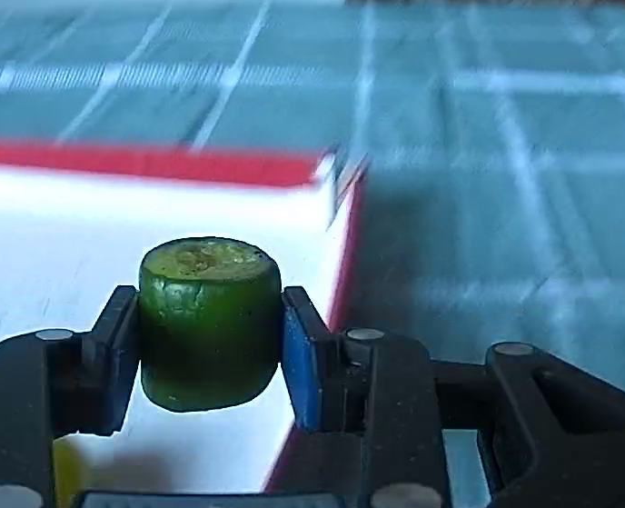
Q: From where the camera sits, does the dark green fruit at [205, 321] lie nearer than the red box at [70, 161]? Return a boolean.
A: True
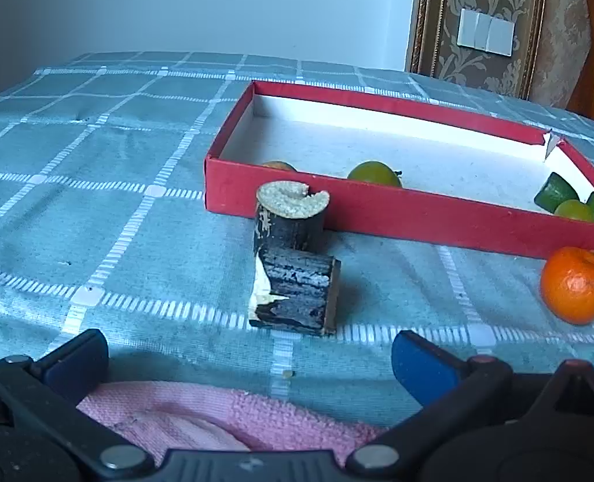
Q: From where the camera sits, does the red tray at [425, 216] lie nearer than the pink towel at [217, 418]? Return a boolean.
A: False
